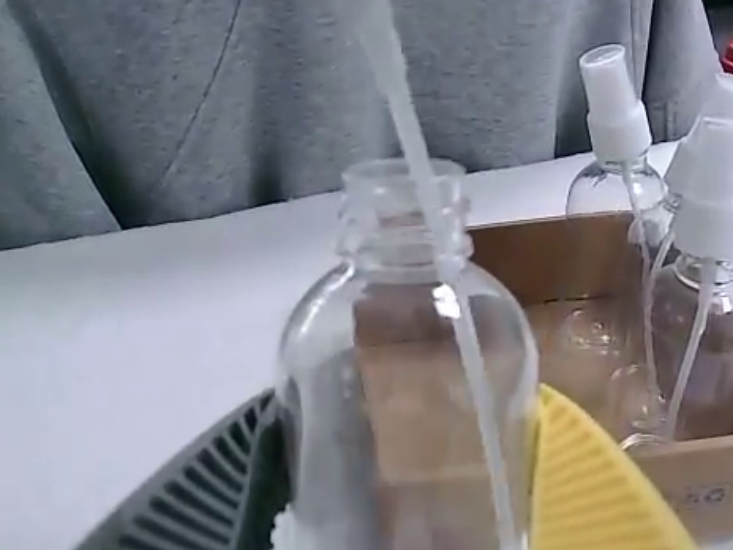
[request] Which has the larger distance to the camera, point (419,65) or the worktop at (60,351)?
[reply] point (419,65)
